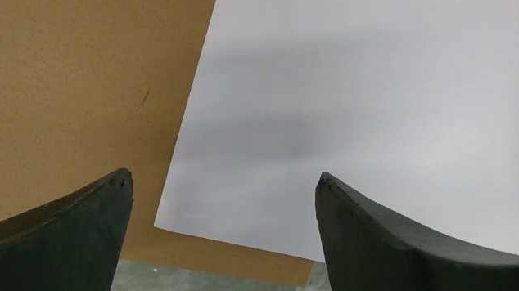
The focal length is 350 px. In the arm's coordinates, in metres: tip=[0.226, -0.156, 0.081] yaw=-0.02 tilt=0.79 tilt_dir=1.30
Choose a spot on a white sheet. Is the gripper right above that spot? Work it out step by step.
White sheet: pixel (391, 65)
Going straight down, the gripper lands at: (201, 149)
Offset right in the image ≈ 0.126 m
Offset up in the image ≈ 0.054 m
Image right, in the arm's axes = (cos(yaw), sin(yaw)) = (cos(-0.02), sin(-0.02)) = (1.000, -0.020)
Image up, in the arm's axes = (-sin(yaw), cos(yaw)) = (0.020, 1.000)
Move = offset right * image right + offset up * image up = 0.126 * (1.000, -0.020) + 0.054 * (0.020, 1.000) = (0.127, 0.051) m
New position = tip + move = (0.226, -0.156) + (0.127, 0.051) = (0.353, -0.105) m
Distance to move = sqrt(0.127^2 + 0.051^2) = 0.137 m
Lined up (within 0.02 m)? 0.137 >= 0.02, so no
